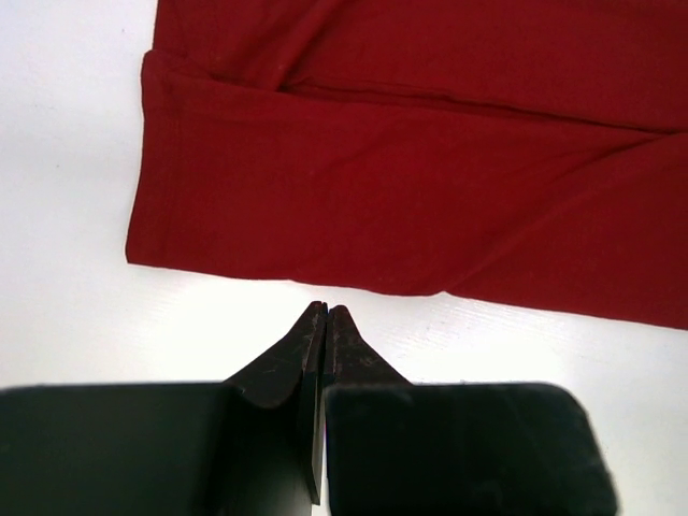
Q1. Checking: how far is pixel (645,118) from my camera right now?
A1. About 0.270 m

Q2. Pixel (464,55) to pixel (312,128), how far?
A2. About 0.110 m

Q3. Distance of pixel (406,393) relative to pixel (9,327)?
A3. About 0.381 m

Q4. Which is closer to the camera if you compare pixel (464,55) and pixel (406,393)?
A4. Pixel (406,393)

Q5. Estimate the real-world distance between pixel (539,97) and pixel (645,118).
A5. About 0.071 m

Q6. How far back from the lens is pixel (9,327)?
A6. About 0.312 m

